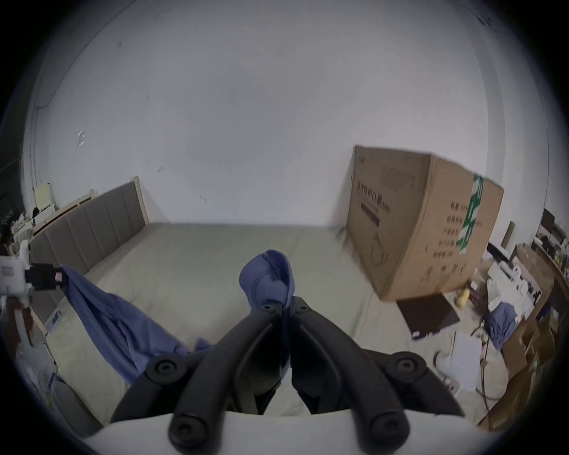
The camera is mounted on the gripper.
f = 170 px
### Depth of the spot at (150, 123) from the viewer? In cm, please. Round it. Digits only.
77

### What depth would a depth sensor at the camera report for the spot at (244, 215)? In cm, please. Round it. Digits only.
105

### Next, the distance between the spot at (244, 215) and the spot at (150, 123). In cm, please. Round it. Digits only.
96

### Along the viewing direction, how far away is the spot at (210, 138)? In cm, please. Round it. Digits only.
84

### The spot at (289, 134) nearer to the lens than the spot at (407, 323)? Answer yes or no.
No

